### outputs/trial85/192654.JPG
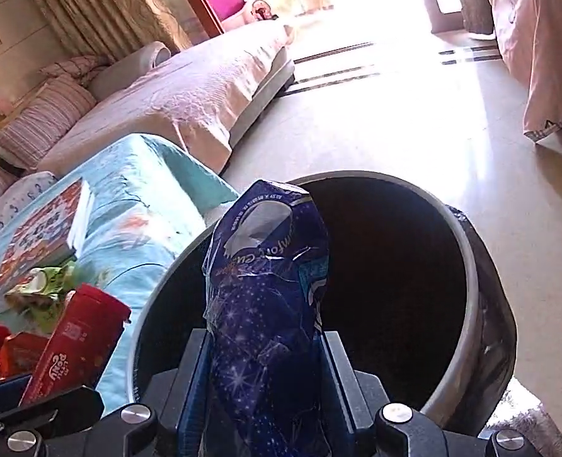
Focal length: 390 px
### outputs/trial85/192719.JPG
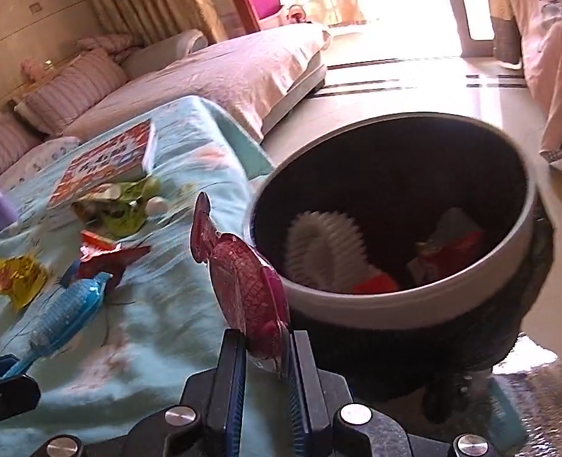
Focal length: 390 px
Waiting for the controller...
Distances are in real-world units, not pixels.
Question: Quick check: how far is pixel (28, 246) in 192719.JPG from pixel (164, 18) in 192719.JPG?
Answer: 246.5 cm

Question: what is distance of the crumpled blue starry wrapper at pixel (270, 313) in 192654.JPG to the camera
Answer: 10.8 cm

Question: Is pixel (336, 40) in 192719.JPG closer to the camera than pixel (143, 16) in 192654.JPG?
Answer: no

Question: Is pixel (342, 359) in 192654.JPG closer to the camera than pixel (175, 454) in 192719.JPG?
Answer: no

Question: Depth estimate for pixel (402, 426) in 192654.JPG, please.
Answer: 7.3 cm

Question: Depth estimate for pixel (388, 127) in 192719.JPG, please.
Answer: 31.9 cm

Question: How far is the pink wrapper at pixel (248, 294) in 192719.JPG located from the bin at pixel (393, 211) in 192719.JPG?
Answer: 25.5 cm

